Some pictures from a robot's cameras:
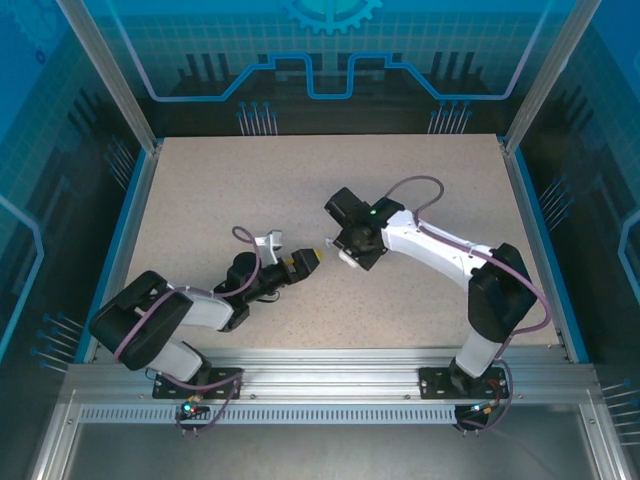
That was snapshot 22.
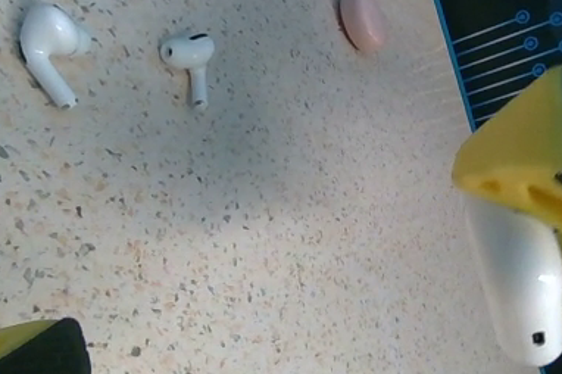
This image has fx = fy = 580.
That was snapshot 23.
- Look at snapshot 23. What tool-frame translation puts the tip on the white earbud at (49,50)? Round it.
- Left: 10 centimeters, up: 2 centimeters, forward: 10 centimeters.
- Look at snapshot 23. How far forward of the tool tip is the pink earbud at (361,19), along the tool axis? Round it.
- 34 centimeters.
